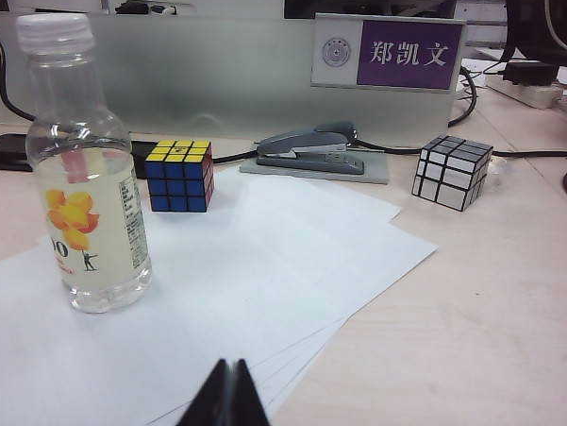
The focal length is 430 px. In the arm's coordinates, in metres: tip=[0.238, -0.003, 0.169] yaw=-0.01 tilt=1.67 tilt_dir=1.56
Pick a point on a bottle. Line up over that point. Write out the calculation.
Bottle: at (85, 176)
Where the gripper would land: below the image
Error right in the image ≈ -0.110 m
Error up in the image ≈ 0.174 m
Image right, in the arm's axes = (cos(yaw), sin(yaw)) = (cos(-0.01), sin(-0.01)) = (1.000, -0.010)
Image up, in the arm's axes = (-sin(yaw), cos(yaw)) = (0.010, 1.000)
Move = error right × image right + error up × image up = -0.110 × (1.000, -0.010) + 0.174 × (0.010, 1.000) = (-0.108, 0.175) m
Goal = tip + move = (0.238, -0.003) + (-0.108, 0.175) = (0.130, 0.172) m
Length of the move = √((-0.108)² + 0.175²) = 0.206 m
Already lined up (within 0.02 m)? 0.206 ≥ 0.02, so no
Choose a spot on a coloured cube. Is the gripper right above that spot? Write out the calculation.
Coloured cube: at (179, 174)
Where the gripper would land: below the image
Error right in the image ≈ -0.087 m
Error up in the image ≈ 0.321 m
Image right, in the arm's axes = (cos(yaw), sin(yaw)) = (cos(-0.01), sin(-0.01)) = (1.000, -0.010)
Image up, in the arm's axes = (-sin(yaw), cos(yaw)) = (0.010, 1.000)
Move = error right × image right + error up × image up = -0.087 × (1.000, -0.010) + 0.321 × (0.010, 1.000) = (-0.084, 0.322) m
Goal = tip + move = (0.238, -0.003) + (-0.084, 0.322) = (0.154, 0.319) m
Length of the move = √((-0.084)² + 0.322²) = 0.333 m
Lined up (within 0.02 m)? 0.333 ≥ 0.02, so no
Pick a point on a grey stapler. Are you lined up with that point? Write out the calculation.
Grey stapler: at (310, 151)
Where the gripper would land: below the image
Error right in the image ≈ 0.050 m
Error up in the image ≈ 0.431 m
Image right, in the arm's axes = (cos(yaw), sin(yaw)) = (cos(-0.01), sin(-0.01)) = (1.000, -0.010)
Image up, in the arm's axes = (-sin(yaw), cos(yaw)) = (0.010, 1.000)
Move = error right × image right + error up × image up = 0.050 × (1.000, -0.010) + 0.431 × (0.010, 1.000) = (0.054, 0.430) m
Goal = tip + move = (0.238, -0.003) + (0.054, 0.430) = (0.292, 0.427) m
Length of the move = √(0.054² + 0.430²) = 0.433 m
Lined up (within 0.02 m)? 0.433 ≥ 0.02, so no
